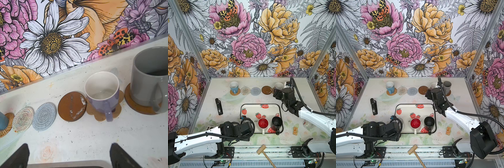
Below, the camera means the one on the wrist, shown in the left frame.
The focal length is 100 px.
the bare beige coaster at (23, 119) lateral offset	19.4 centimeters to the left
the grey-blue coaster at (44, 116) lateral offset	9.4 centimeters to the left
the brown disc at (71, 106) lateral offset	1.2 centimeters to the right
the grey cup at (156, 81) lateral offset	16.7 centimeters to the right
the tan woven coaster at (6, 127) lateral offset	27.5 centimeters to the left
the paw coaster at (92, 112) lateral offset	7.9 centimeters to the right
